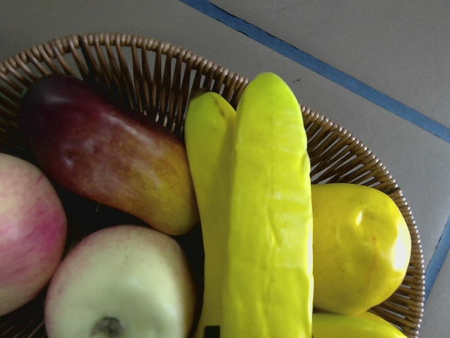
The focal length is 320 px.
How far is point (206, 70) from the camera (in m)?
0.19
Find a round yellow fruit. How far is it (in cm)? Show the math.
Pixel: (361, 244)
Edge pixels: (360, 186), (363, 311)
Apparent size = √((363 - 360)² + (311 - 186)²) = 125 px
Physical size ≈ 6.5 cm
Distance = focal length × physical size / apparent size = 320 × 6.5 / 125 = 16.6 cm
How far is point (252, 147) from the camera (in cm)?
12.5
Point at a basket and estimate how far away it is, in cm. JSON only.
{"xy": [153, 75], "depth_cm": 20.8}
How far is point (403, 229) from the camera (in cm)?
16.9
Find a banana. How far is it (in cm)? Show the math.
Pixel: (268, 277)
Edge pixels: (230, 204), (311, 207)
Apparent size = √((311 - 230)² + (207 - 204)²) = 81 px
Physical size ≈ 2.9 cm
Distance = focal length × physical size / apparent size = 320 × 2.9 / 81 = 11.5 cm
